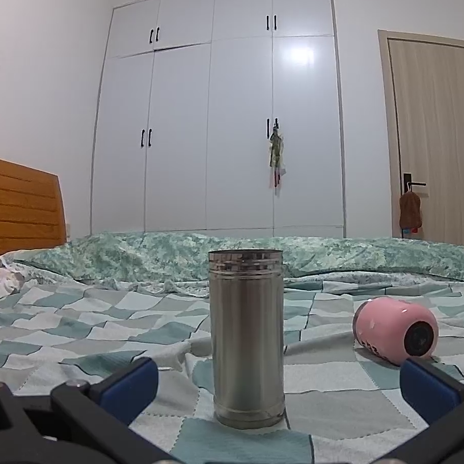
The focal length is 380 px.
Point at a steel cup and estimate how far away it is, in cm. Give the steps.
Pixel: (246, 337)
Edge pixels: (211, 340), (283, 337)
Span in the image = sqrt((283 - 211)^2 + (340 - 337)^2) = 72 px
True span: about 6.0 cm
Distance from the camera = focal length * true span / span in the image = 380 * 6.0 / 72 = 31.7 cm
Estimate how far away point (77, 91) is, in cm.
216.9
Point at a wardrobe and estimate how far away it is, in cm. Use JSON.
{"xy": [222, 115], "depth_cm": 237.5}
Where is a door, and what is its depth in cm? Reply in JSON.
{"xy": [451, 141], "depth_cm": 229.0}
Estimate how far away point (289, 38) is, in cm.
232.3
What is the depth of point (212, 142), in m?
2.387
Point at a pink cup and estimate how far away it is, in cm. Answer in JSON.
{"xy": [395, 330], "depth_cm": 44.8}
